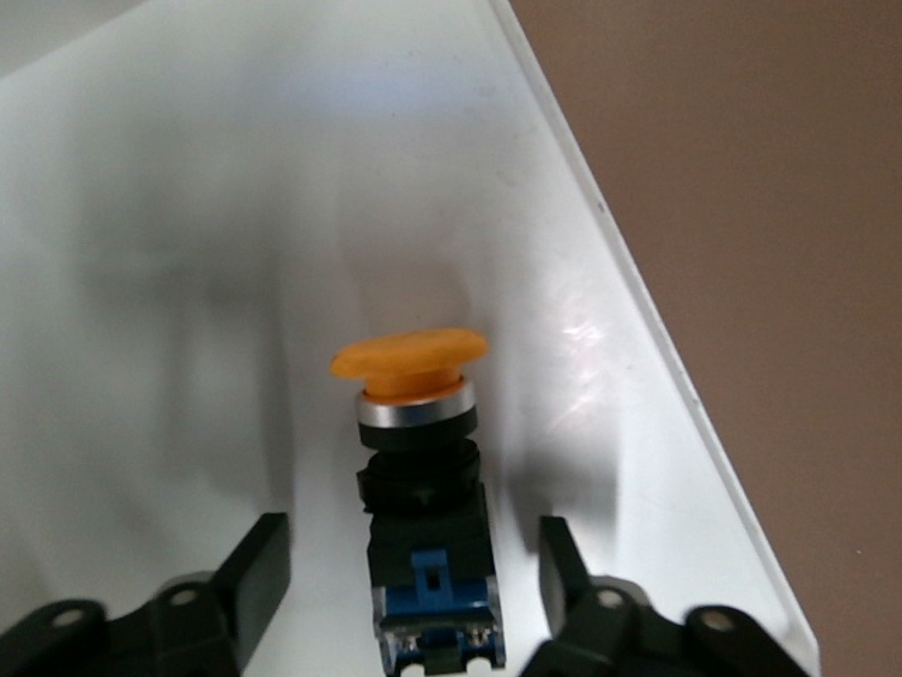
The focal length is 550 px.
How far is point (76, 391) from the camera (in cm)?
16.7
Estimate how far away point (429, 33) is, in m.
0.154
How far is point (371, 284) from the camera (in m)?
0.159
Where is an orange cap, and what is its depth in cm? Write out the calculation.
Location: (415, 366)
Endpoints: (339, 377), (475, 358)
Size in the image = √((475 - 339)² + (377 - 358)²) = 137 px
Physical size ≈ 3.3 cm
Distance = focal length · physical size / size in the image = 550 · 3.3 / 137 = 13.2 cm
